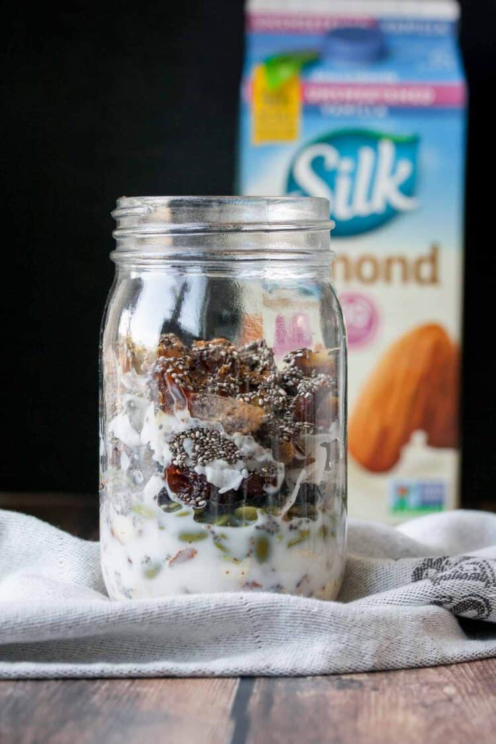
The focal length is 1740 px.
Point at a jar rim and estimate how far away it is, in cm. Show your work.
Location: (219, 214)
Edges: (113, 215), (329, 213)
Span in pixels = √((329 − 113)² + (215 − 213)²) = 216 px
Physical span ≈ 6.9 cm
Distance from the camera = focal length × physical span / span in pixels = 1740 × 6.9 / 216 = 55.6 cm
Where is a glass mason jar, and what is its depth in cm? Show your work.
Location: (222, 402)
Edges: (222, 200), (222, 589)
Span in pixels = 589 − 200 = 389 px
Physical span ≈ 12.5 cm
Distance from the camera = focal length × physical span / span in pixels = 1740 × 12.5 / 389 = 55.9 cm
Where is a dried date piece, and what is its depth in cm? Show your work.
Location: (227, 413)
Edges: (189, 402), (262, 422)
Span in pixels = √((262 − 189)² + (422 − 402)²) = 76 px
Physical span ≈ 2.4 cm
Distance from the camera = focal length × physical span / span in pixels = 1740 × 2.4 / 76 = 54.9 cm
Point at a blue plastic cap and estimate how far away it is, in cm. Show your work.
Location: (354, 45)
Edges: (323, 43), (385, 45)
Span in pixels = √((385 − 323)² + (45 − 43)²) = 62 px
Physical span ≈ 3.0 cm
Distance from the camera = focal length × physical span / span in pixels = 1740 × 3.0 / 62 = 84.2 cm
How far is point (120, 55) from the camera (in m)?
0.918
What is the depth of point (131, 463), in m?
0.561
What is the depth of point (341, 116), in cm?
82.5
